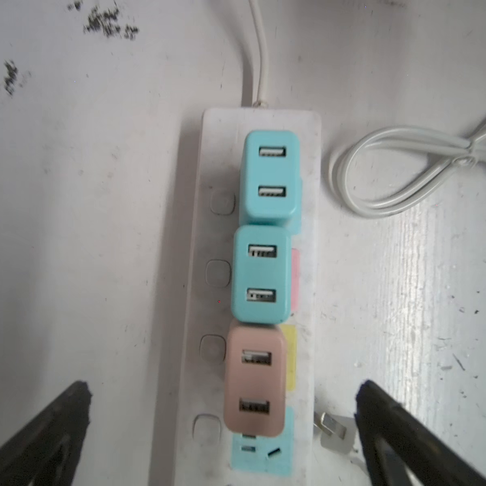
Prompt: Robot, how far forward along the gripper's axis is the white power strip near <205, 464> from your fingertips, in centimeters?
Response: 2.3 centimeters ahead.

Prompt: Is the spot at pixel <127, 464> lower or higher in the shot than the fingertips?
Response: In the shot, the spot at pixel <127, 464> appears lower than the fingertips.

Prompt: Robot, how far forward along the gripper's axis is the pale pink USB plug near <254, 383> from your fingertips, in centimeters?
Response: 1.6 centimeters ahead.

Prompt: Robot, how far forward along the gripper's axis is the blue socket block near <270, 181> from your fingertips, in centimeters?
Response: 6.1 centimeters ahead.

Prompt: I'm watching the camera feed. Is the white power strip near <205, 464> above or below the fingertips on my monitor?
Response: In the image, the white power strip near <205, 464> is below the fingertips.

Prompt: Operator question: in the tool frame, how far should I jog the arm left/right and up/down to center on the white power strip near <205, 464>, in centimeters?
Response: You'd move 0.8 centimeters left and 8.9 centimeters down.

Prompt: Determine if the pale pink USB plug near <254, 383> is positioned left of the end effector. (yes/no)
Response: no

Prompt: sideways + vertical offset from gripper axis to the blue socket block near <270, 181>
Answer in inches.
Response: It's 0.9 inches right and 2.1 inches up in the gripper's frame.

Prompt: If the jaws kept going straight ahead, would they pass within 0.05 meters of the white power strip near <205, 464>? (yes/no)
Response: no

